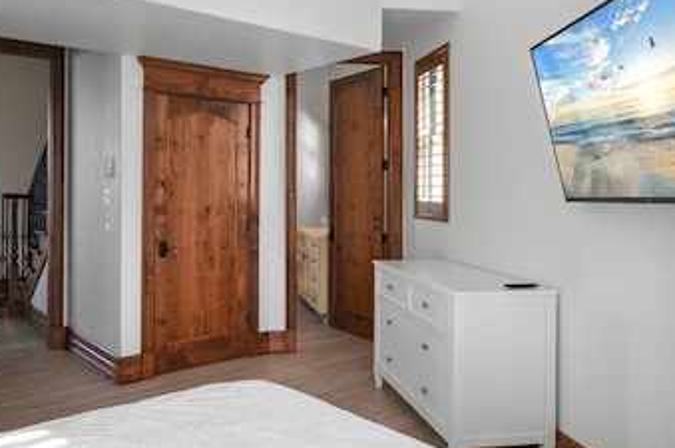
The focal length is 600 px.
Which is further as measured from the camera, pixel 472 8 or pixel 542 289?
pixel 472 8

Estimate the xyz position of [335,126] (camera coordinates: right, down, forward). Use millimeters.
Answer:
(-28, -911, 5513)

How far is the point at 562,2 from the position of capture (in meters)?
2.74

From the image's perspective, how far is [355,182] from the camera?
5.22 meters

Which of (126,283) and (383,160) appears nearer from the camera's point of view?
(126,283)

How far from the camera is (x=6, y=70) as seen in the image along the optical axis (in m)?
6.27

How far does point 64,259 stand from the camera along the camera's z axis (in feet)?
15.1

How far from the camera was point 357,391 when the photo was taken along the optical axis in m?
3.97

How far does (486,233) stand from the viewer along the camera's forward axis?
357 cm

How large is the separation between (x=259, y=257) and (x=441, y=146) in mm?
1643

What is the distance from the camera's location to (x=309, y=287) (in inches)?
246

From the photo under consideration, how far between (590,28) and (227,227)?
300 centimetres

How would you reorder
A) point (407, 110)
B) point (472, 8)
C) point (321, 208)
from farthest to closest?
1. point (321, 208)
2. point (407, 110)
3. point (472, 8)

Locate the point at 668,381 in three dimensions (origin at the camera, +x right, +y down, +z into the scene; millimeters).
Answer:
(1157, 541, 2310)

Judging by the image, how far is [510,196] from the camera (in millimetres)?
3279

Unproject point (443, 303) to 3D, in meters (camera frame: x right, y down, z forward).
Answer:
(0.50, 0.37, 3.05)

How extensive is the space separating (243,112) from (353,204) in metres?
1.30

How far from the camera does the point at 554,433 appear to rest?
304 centimetres

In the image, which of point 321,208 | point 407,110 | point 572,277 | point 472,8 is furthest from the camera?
point 321,208

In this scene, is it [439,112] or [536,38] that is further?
[439,112]

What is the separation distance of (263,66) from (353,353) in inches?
89.9

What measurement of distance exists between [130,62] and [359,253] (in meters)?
2.44

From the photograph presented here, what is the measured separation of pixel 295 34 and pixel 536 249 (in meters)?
1.68
